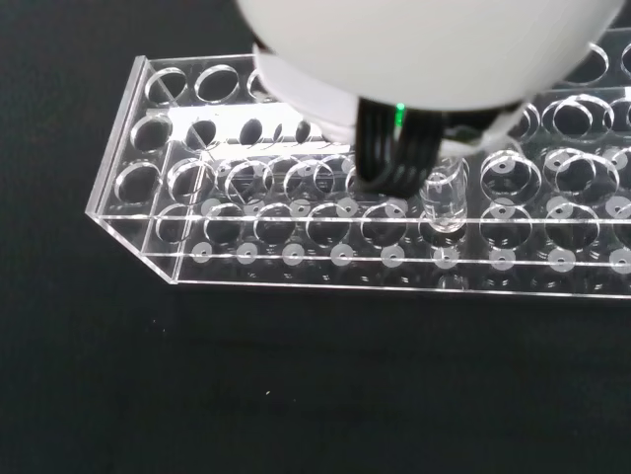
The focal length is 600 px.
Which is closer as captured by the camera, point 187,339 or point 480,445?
point 480,445

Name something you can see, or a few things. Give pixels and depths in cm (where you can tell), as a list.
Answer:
- rack (296,258)
- test tube (447,202): 27.2 cm

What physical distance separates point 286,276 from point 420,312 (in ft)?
0.214

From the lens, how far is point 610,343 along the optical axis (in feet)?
0.791

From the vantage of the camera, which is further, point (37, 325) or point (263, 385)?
point (37, 325)

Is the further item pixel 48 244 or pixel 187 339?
pixel 48 244

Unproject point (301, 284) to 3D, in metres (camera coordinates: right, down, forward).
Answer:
(-0.008, 0.022, 0.282)

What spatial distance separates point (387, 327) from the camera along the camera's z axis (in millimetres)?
264

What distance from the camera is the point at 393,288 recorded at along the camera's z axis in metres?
0.271

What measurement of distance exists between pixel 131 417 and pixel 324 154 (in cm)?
15.2

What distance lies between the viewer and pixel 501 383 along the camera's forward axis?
0.244 metres

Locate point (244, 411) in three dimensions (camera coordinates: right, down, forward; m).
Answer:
(-0.032, 0.075, 0.263)

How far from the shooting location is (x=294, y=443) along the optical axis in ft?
0.826

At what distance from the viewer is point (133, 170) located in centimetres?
25.6

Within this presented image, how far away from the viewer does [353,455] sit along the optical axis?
0.244m

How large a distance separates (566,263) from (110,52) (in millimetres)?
294

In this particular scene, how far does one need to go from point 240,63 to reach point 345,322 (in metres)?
0.123

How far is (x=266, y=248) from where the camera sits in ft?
0.948
